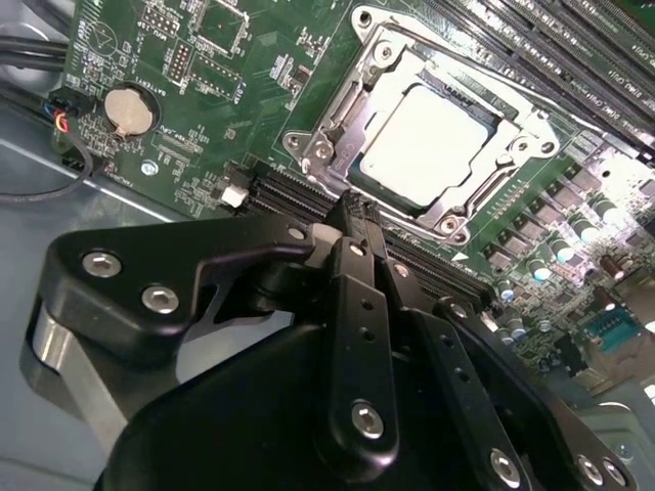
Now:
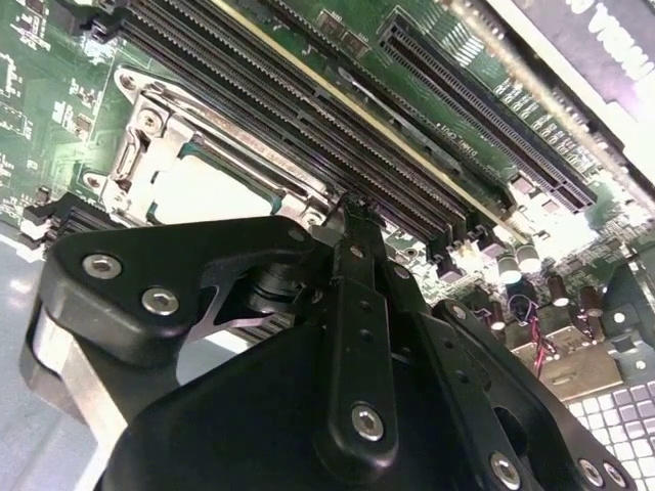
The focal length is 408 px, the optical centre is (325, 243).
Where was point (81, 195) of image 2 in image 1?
[272, 163]
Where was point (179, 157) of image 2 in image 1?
[405, 91]
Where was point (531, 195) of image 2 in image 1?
out of view
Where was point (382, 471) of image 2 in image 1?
on the gripper
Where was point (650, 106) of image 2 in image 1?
out of view
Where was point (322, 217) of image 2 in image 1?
[533, 142]
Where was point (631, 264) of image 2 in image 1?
out of view
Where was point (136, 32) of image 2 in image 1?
out of view
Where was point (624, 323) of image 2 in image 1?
out of view
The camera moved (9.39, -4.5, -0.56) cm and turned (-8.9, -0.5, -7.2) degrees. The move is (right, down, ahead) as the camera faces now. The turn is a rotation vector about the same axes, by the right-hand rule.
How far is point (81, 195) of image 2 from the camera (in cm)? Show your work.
Match in image 1: (272, 163)
Lens distortion: small
Without the rotation = (272, 163) rotated by (8.9, 0.5, 7.2) degrees = (288, 89)
Disparity in x = 288 - 81 = 207 px
Pixels from centre = 288 - 325 = -37 px
Depth = (focal length * move right - pixels from centre * move ahead) / disparity = (408 * 9.39 - (-37) * (-0.56)) / 207 = (3831.12 - 20.72) / 207 = 3810.4 / 207 = 18.4 cm
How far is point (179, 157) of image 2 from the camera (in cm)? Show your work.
Match in image 1: (405, 91)
Lens distortion: small
Without the rotation = (405, 91) rotated by (8.9, 0.5, 7.2) degrees = (439, 26)
Disparity in x = 439 - 179 = 260 px
Pixels from centre = 439 - 325 = 114 px
Depth = (focal length * move right - pixels from centre * move ahead) / disparity = (408 * 9.39 - 114 * (-0.56)) / 260 = (3831.12 - (-63.84)) / 260 = 3894.96 / 260 = 15.0 cm
